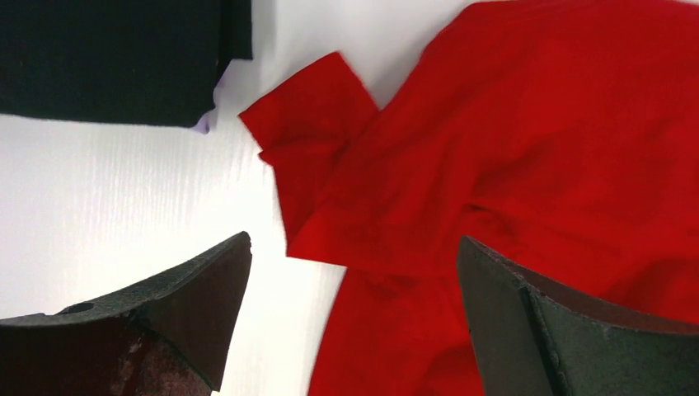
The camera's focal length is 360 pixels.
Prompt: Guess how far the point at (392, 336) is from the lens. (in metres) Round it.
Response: 0.26 m

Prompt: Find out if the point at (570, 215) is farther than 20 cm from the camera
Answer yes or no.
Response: Yes

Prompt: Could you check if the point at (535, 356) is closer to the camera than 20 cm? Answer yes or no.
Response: Yes

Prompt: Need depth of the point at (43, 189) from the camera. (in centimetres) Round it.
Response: 23 cm

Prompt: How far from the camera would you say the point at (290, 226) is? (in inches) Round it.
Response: 9 in

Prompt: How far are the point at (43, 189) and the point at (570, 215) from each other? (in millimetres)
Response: 354 mm

